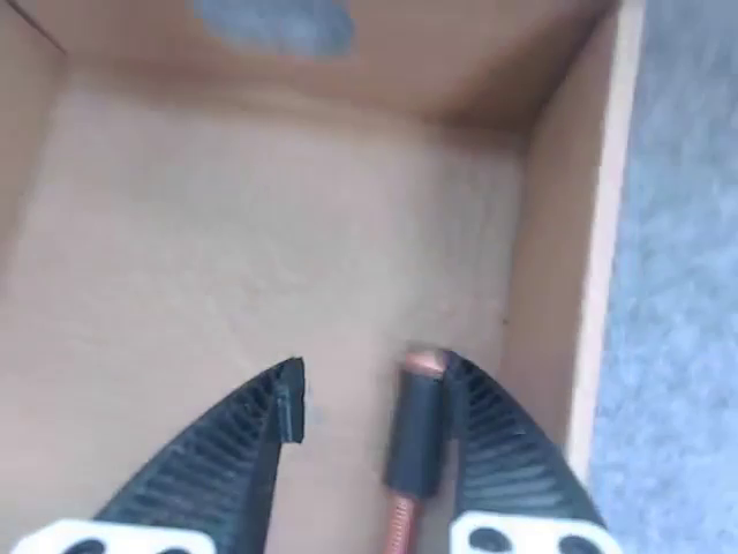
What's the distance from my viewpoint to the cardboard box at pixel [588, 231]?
It's 11.7 centimeters away.
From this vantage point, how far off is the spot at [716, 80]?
I'd say 18.6 centimeters.
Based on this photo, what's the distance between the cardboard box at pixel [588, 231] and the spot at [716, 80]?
About 11.8 centimeters apart.
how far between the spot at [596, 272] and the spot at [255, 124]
Close to 13.2 centimeters.
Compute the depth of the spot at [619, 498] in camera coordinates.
16.9 centimeters.
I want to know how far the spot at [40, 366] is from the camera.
18.8 centimeters from the camera.
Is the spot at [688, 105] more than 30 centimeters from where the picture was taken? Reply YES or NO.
NO
